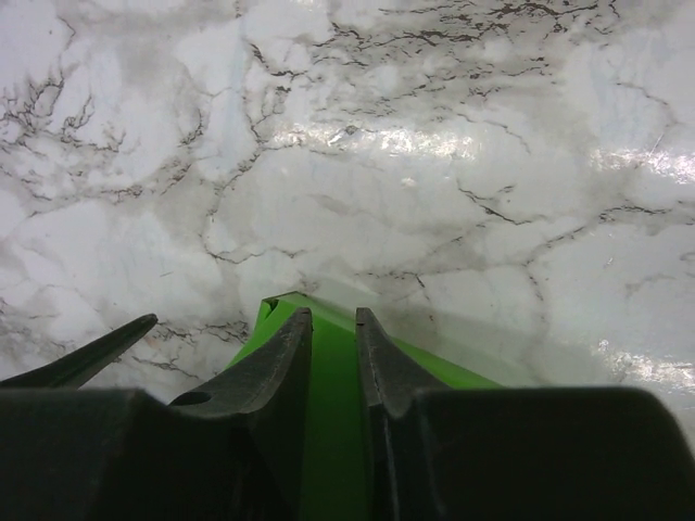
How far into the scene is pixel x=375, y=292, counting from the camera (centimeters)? 18 centimeters
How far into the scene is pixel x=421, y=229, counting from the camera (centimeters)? 17 centimeters
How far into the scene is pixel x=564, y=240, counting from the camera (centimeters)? 15 centimeters
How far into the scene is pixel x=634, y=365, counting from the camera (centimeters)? 15 centimeters
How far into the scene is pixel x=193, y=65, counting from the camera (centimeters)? 20 centimeters
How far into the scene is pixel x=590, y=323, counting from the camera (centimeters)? 15 centimeters
